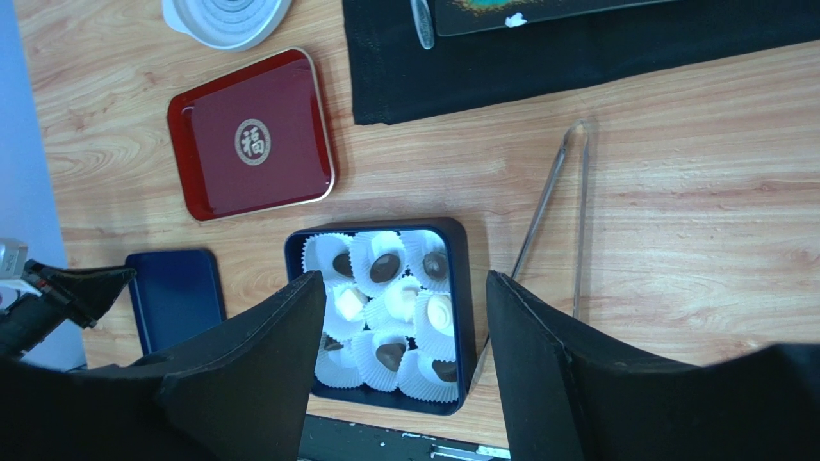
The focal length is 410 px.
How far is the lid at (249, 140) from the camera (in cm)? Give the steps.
Physical span ≈ 16.7 cm
Endpoints: (236, 71), (263, 209)
Span in pixels = √((263 − 236)² + (209 − 71)²) = 141 px
Distance = focal length × physical span ÷ span in pixels = 410 × 16.7 ÷ 141 = 48.6 cm
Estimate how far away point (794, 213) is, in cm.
30.8
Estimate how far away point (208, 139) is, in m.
0.531
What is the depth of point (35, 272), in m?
0.514
